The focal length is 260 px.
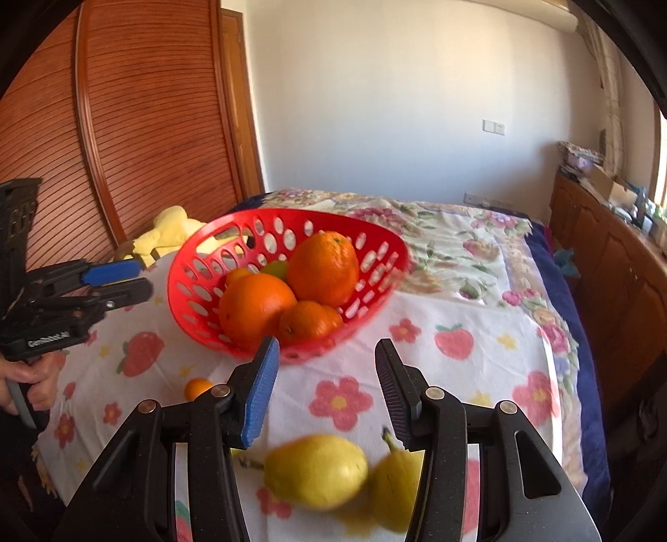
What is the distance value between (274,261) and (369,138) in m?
1.817

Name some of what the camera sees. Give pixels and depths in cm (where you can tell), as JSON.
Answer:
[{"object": "slatted wooden door", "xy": [146, 125], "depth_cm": 64.7}, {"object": "small orange", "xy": [198, 387]}]

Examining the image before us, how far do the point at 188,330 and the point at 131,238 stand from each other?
82.5 centimetres

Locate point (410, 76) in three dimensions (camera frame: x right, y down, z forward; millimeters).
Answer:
(595, -1410, 1336)

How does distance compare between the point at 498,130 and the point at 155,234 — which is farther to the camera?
the point at 498,130

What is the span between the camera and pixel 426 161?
5.605 ft

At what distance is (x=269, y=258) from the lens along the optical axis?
1.130ft

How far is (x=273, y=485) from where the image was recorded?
0.120 m

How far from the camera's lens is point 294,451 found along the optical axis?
0.444 ft

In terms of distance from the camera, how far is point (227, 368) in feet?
0.817

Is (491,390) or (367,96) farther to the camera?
(367,96)

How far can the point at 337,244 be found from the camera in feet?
0.839

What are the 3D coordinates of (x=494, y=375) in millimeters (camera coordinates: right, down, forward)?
(174, 104, 211)

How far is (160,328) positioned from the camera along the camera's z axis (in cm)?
30.0

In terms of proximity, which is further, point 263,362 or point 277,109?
point 277,109

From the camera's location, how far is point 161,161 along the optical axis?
76.9 centimetres

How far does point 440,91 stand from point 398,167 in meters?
0.707

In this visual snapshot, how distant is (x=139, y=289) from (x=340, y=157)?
6.729ft
